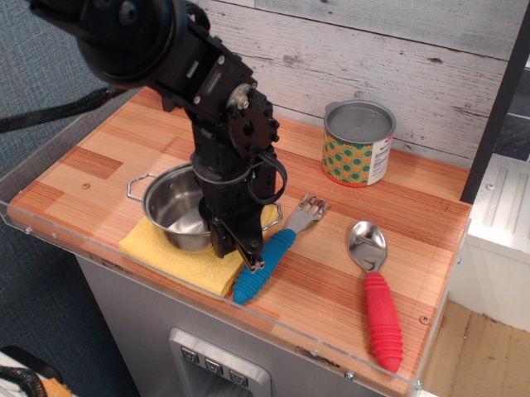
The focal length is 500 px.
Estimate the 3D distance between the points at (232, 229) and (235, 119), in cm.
10.6
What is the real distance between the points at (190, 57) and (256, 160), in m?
0.114
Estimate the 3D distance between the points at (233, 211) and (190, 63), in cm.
14.7
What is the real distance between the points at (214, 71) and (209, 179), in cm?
9.3
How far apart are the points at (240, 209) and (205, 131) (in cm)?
8.2
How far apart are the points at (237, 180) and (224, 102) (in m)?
0.072
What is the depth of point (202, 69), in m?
0.240
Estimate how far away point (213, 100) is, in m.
0.253
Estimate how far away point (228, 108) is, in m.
0.268
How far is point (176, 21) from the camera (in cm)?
20.0
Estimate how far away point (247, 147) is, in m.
0.299
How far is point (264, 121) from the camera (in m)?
0.297
